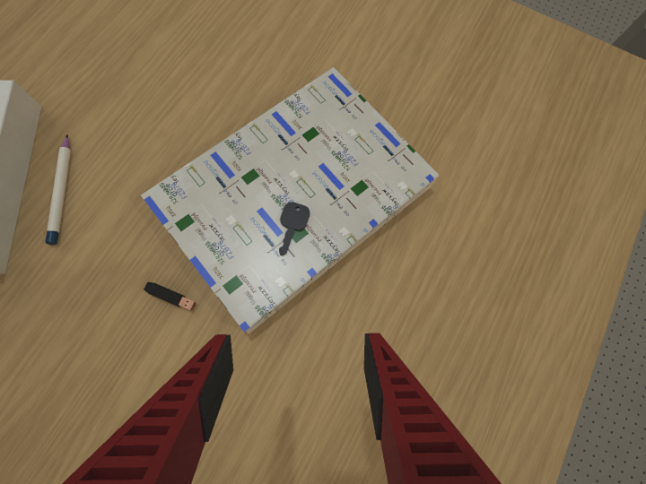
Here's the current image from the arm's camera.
Tell me the distance from the viewpoint to the key @ (292, 222).

34.1cm

Tell me if the pen @ (58, 194) is nearer to the camera than 50cm.

yes

In this picture, how far from the camera is the book @ (274, 169)?

35.8cm

distance the pen @ (58, 194) and the book @ (274, 169)

20.8cm

